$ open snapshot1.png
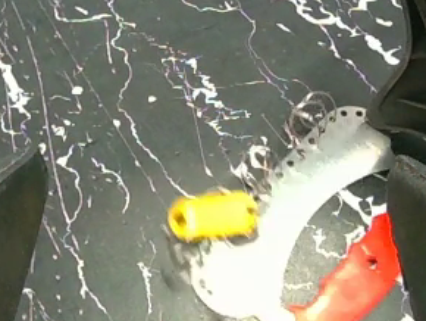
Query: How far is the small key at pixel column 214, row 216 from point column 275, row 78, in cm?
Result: 10.6
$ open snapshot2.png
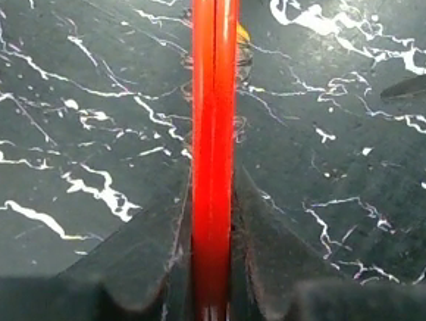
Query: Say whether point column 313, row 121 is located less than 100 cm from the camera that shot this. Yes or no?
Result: Yes.
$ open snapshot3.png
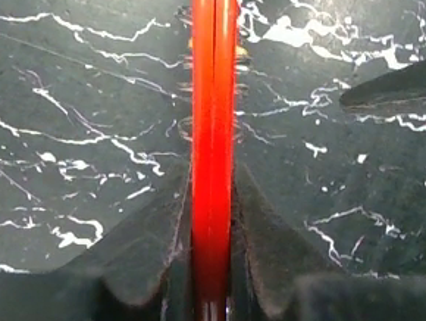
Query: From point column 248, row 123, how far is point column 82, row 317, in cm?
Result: 36.5
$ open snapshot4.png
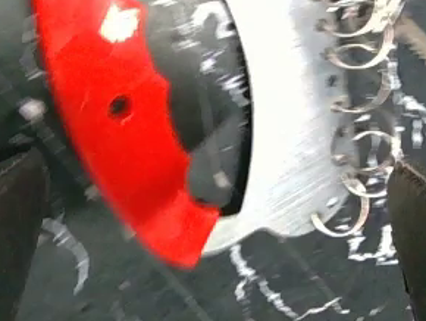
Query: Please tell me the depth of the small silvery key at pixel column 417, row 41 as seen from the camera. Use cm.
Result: 20.9
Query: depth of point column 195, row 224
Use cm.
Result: 18.1
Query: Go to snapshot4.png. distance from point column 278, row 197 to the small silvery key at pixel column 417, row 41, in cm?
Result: 7.8
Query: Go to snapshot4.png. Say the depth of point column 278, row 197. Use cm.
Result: 20.0
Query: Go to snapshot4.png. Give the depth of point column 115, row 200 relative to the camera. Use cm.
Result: 16.4
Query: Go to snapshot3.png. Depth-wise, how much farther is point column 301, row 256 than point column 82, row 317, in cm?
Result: 5.0
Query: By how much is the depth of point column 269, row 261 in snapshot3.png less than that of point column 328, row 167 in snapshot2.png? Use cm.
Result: 35.4
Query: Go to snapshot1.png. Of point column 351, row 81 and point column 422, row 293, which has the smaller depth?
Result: point column 422, row 293
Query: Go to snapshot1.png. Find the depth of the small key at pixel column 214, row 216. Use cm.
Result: 31.5
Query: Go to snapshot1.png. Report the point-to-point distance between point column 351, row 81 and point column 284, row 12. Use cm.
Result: 6.9
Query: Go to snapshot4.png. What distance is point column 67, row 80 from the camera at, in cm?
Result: 14.4
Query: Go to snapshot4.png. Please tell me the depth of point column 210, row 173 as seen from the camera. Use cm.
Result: 18.3
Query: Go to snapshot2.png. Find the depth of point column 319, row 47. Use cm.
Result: 40.3
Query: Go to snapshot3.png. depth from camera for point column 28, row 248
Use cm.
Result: 42.1
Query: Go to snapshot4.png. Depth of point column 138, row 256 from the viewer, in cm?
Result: 18.2
